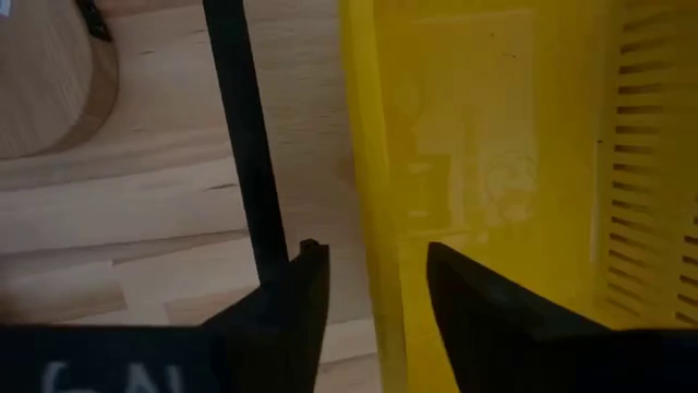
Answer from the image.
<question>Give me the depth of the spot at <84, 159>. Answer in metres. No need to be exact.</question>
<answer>0.27</answer>
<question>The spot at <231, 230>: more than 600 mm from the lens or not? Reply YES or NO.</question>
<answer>NO</answer>
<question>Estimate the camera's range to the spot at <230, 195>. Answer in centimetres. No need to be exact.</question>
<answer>29</answer>
